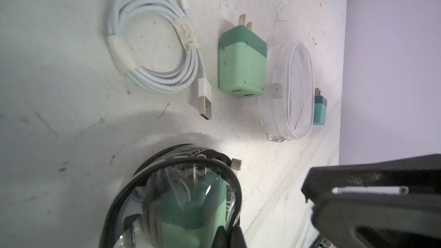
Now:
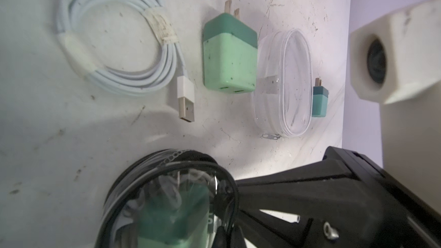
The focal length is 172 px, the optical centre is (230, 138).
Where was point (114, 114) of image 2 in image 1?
[144, 108]
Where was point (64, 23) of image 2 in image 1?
[115, 27]
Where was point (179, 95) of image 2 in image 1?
[200, 94]
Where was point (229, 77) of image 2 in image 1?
[242, 81]
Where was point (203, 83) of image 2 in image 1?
[218, 86]
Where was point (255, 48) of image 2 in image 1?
[265, 57]
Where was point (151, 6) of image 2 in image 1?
[179, 16]
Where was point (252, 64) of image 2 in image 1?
[262, 71]
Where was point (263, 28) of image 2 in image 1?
[269, 40]
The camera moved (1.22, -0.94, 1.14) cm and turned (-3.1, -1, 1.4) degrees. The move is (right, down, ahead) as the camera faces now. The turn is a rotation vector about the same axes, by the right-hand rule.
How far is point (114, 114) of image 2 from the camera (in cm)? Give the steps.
Same point in image 1: (144, 108)
Lens distortion: small
With the camera's turn undone = (144, 108) rotated by (3.1, 1, -1.4) degrees = (146, 101)
Shift in x = 146 − 114 = 32 px
Pixels from centre = 146 − 230 = -84 px
Depth = (focal length × move right − pixels from centre × move ahead) ÷ shift = (172 × 1.22 − (-84) × 1.14) ÷ 32 = (209.84 − (-95.76)) ÷ 32 = 305.6 ÷ 32 = 9.6 cm
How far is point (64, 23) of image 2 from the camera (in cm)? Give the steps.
Same point in image 1: (115, 27)
Lens distortion: small, but non-square pixels can throw off triangulation
Depth by eye ≈ 7.2 cm
